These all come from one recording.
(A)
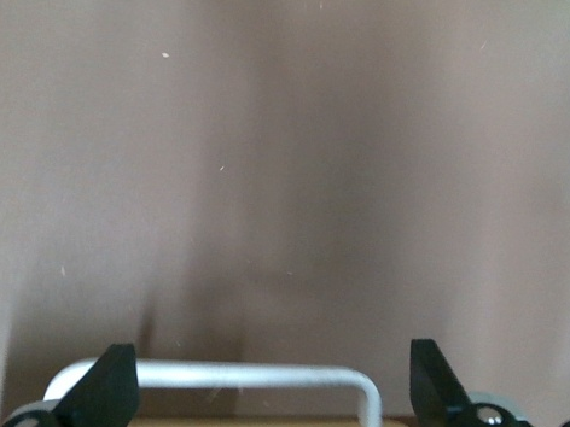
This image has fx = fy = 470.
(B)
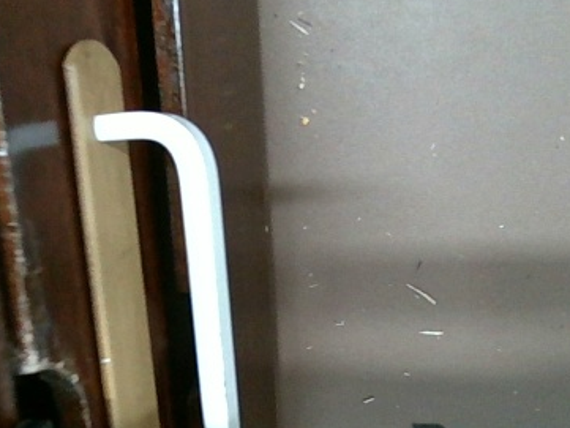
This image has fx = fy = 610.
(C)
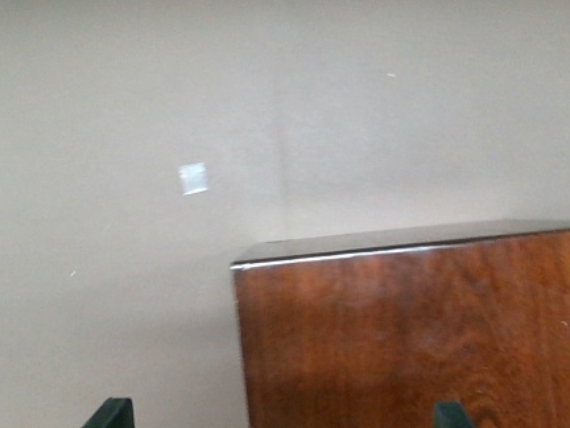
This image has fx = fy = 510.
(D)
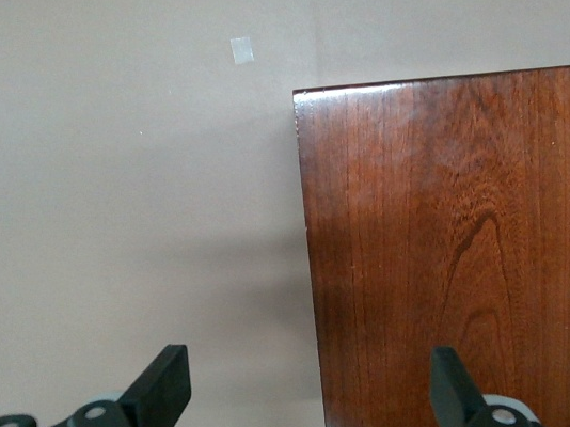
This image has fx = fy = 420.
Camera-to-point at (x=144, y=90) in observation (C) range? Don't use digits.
fifty-four centimetres
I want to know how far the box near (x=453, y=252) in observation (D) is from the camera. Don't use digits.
thirty-five centimetres
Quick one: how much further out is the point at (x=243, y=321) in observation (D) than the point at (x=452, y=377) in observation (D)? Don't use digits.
forty-seven centimetres
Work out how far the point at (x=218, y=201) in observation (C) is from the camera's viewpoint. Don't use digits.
fifty-four centimetres
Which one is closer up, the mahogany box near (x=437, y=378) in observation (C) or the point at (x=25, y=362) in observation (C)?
the mahogany box near (x=437, y=378) in observation (C)
